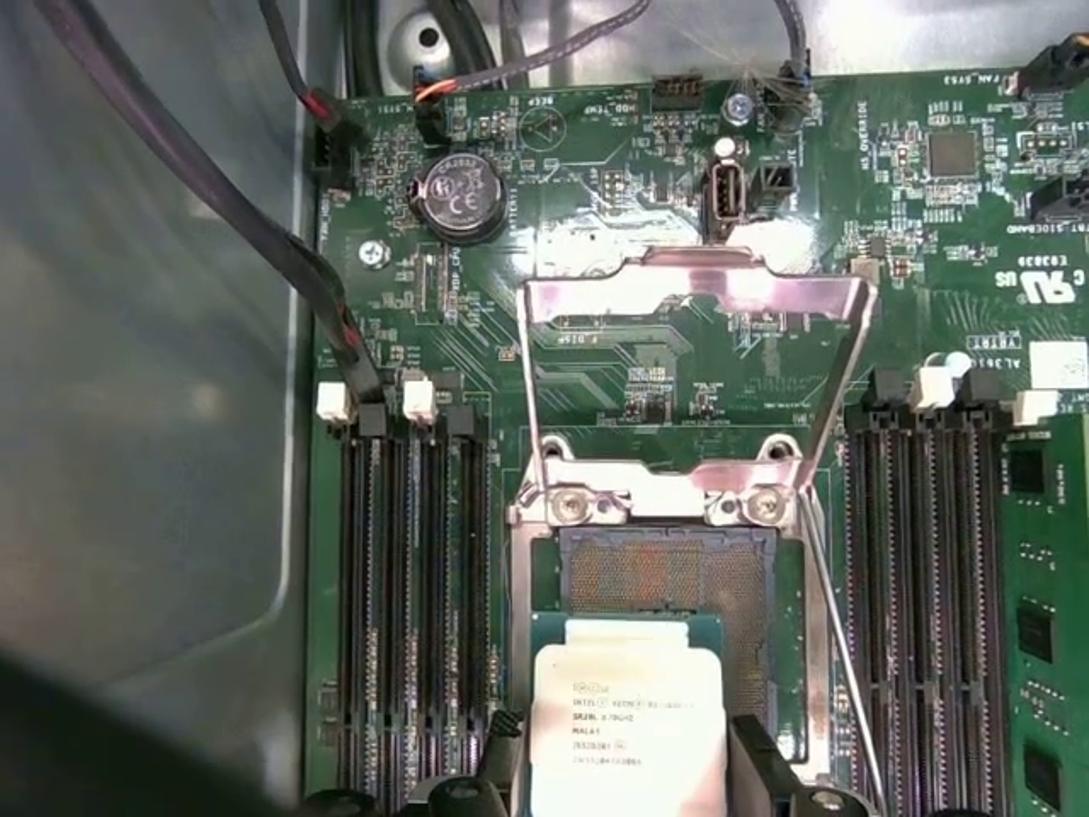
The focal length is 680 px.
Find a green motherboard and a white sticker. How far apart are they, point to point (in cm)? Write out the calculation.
Green motherboard: pixel (916, 169), depth ≈ 16.6 cm
White sticker: pixel (1060, 361), depth ≈ 16.0 cm
Gap in the image plane ≈ 5.8 cm
Depth gap = 16.6 − 16.0 = 0.6 cm
Total distance = √(gap in the image plane² + depth gap²) = √(5.8² + 0.6²) = 5.8 cm
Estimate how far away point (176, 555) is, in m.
0.126
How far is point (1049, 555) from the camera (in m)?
0.138
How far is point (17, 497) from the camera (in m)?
0.092
